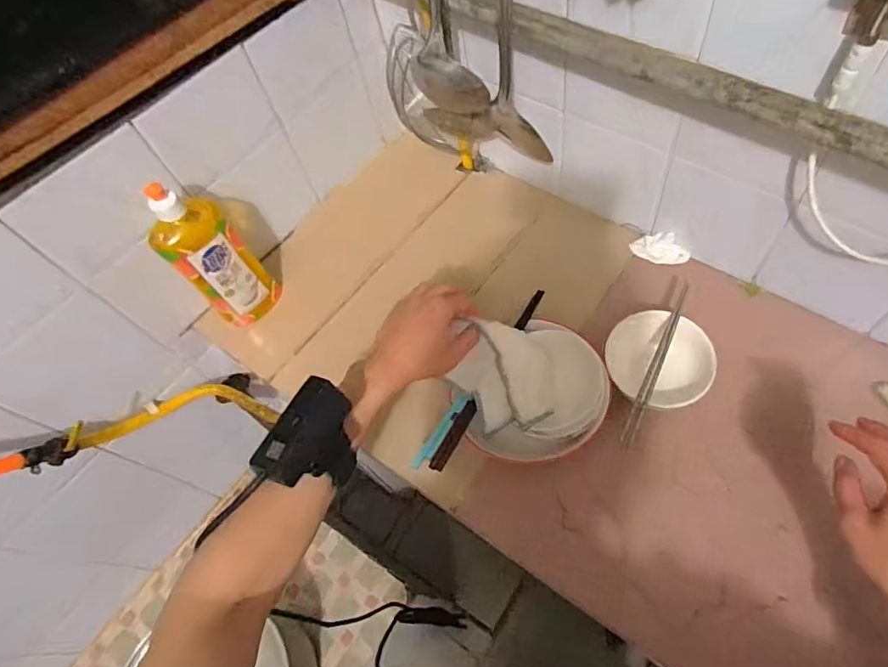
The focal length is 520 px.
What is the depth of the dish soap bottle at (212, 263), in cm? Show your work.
Edge pixels: (145, 185), (270, 310)
True span ≈ 21.4 cm
Apparent span = √((270 - 145)² + (310 - 185)²) = 177 px
Depth = focal length · true span / apparent span = 520 · 21.4 / 177 = 62.9 cm
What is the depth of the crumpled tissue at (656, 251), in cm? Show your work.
Edge pixels: (629, 249), (689, 249)
True span ≈ 8.2 cm
Apparent span = 689 - 629 = 60 px
Depth = focal length · true span / apparent span = 520 · 8.2 / 60 = 71.1 cm
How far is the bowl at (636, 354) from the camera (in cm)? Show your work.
Edge pixels: (604, 359), (717, 359)
True span ≈ 13.3 cm
Apparent span = 717 - 604 = 113 px
Depth = focal length · true span / apparent span = 520 · 13.3 / 113 = 61.2 cm
